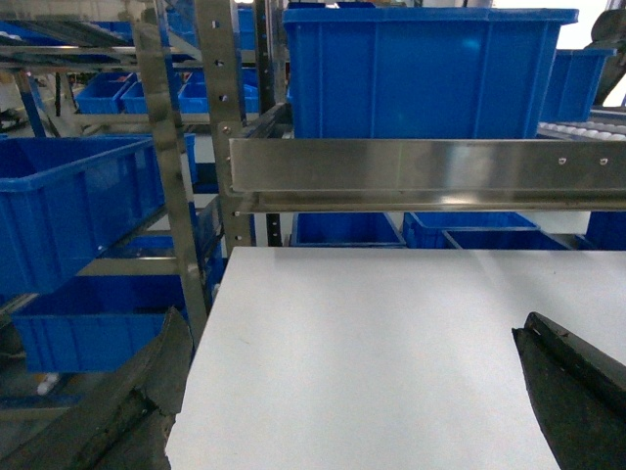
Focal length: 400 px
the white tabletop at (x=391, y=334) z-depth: 0.464 m
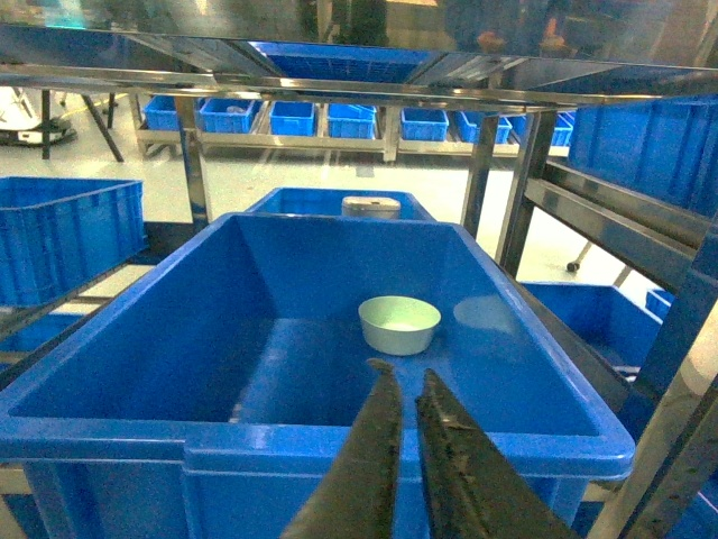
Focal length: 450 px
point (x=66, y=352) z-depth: 0.290 m
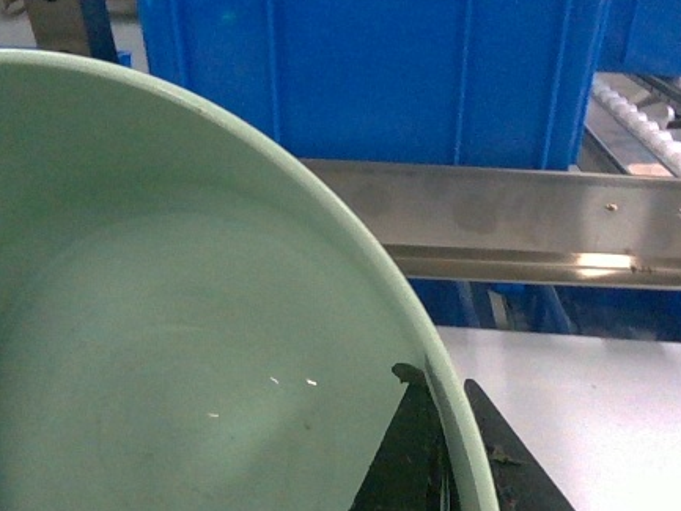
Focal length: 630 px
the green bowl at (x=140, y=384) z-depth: 0.115 m
